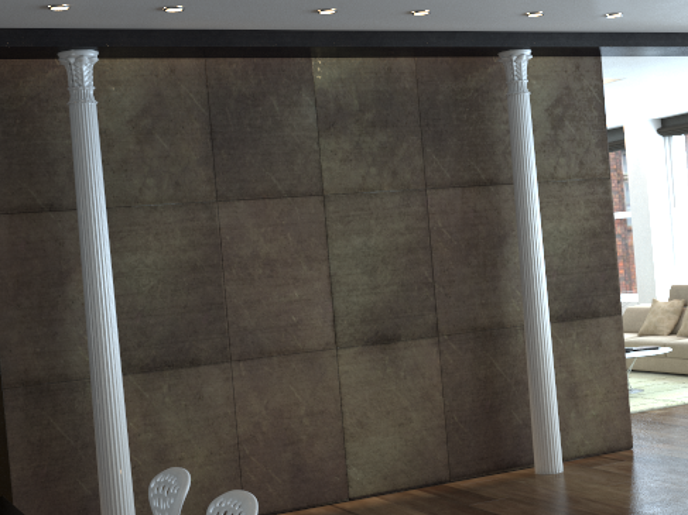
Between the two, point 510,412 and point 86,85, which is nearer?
point 86,85

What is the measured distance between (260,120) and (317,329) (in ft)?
4.55

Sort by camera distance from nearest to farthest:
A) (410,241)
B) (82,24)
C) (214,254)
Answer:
(82,24), (214,254), (410,241)

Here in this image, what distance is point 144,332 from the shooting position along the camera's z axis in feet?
25.2

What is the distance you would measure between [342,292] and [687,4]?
9.39 ft

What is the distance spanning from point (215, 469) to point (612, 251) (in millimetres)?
3320

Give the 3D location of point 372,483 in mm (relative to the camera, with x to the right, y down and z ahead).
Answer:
(188, 1488, 8248)

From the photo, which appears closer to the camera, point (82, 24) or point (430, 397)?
point (82, 24)

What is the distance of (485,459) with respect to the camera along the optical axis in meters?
8.59

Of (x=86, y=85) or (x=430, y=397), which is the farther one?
(x=430, y=397)

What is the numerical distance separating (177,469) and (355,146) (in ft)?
12.3

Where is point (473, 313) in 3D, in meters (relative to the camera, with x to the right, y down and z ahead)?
(0.90, 0.39, 8.59)

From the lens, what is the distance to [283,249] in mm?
8046

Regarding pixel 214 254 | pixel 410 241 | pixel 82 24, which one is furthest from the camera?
pixel 410 241

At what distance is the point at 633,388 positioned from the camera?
12326mm

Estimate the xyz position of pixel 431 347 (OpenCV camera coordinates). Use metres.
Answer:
(0.59, 0.61, 8.45)

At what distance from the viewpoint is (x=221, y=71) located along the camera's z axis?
7917 mm

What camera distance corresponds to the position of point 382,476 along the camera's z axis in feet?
27.2

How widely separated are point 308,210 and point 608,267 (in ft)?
7.80

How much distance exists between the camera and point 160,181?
774 centimetres

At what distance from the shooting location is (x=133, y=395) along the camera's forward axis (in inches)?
301

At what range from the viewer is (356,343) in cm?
823

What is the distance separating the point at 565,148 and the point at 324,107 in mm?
1885
